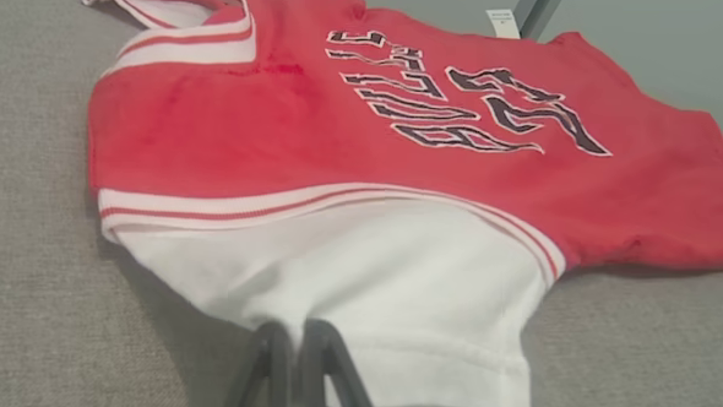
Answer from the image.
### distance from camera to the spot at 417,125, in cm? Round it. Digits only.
28

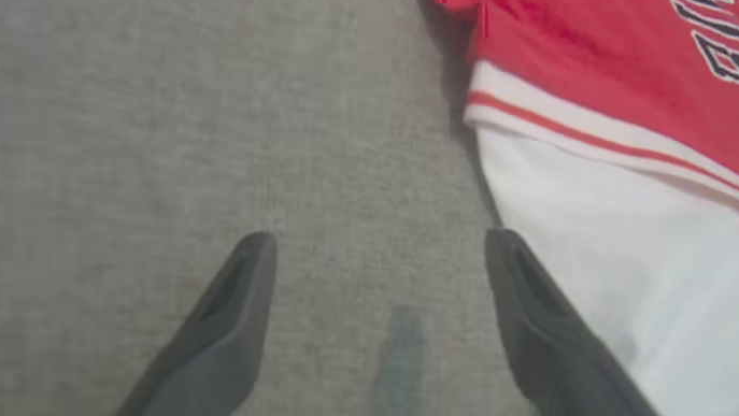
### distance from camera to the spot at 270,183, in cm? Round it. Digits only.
13

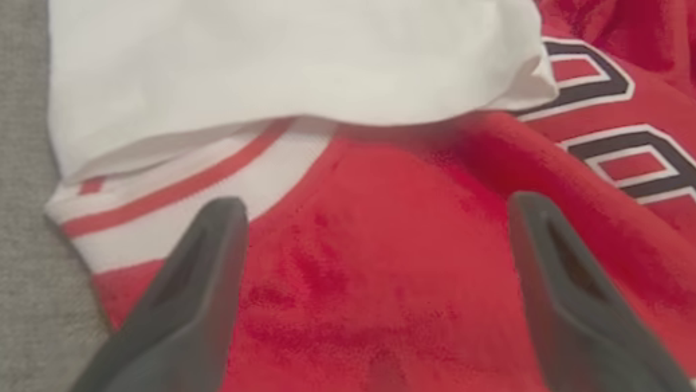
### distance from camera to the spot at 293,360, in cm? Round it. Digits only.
13

